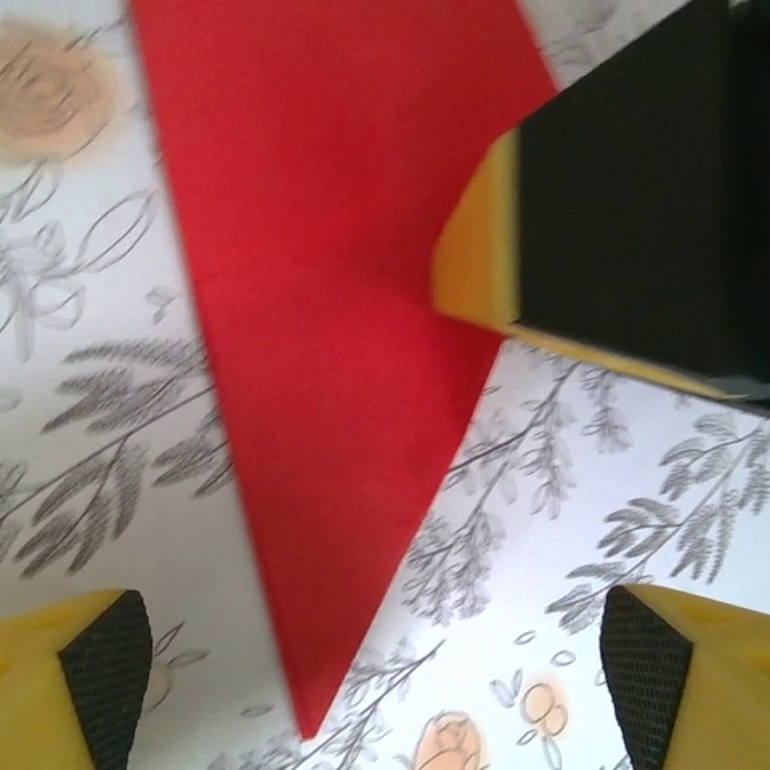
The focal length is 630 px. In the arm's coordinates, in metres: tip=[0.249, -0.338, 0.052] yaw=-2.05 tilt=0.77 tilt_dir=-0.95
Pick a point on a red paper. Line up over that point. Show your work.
Red paper: pixel (328, 129)
Going straight down, the gripper lands at: (300, 592)
Gap right in the image ≈ 0.004 m
Gap up in the image ≈ 0.105 m
Image right, in the arm's axes = (cos(yaw), sin(yaw)) = (cos(-2.05), sin(-2.05)) = (-0.461, -0.887)
Image up, in the arm's axes = (-sin(yaw), cos(yaw)) = (0.887, -0.461)
Move = gap right × image right + gap up × image up = 0.004 × (-0.461, -0.887) + 0.105 × (0.887, -0.461) = (0.091, -0.052) m
Goal = tip + move = (0.249, -0.338) + (0.091, -0.052) = (0.340, -0.390) m
Distance to move = √(0.091² + (-0.052)²) = 0.105 m
Already lined up (within 0.02 m)? 0.105 ≥ 0.02, so no
